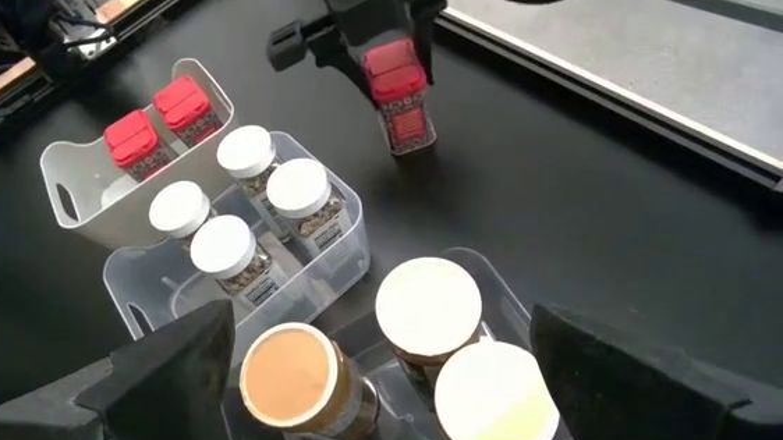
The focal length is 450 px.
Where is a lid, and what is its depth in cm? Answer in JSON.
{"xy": [298, 188], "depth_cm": 31.8}
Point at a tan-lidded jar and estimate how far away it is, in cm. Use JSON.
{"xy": [307, 394], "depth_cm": 24.0}
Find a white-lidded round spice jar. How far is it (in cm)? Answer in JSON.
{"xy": [230, 258], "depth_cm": 30.6}
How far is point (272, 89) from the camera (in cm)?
55.6
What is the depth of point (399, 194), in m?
0.429
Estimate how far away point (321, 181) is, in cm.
31.6
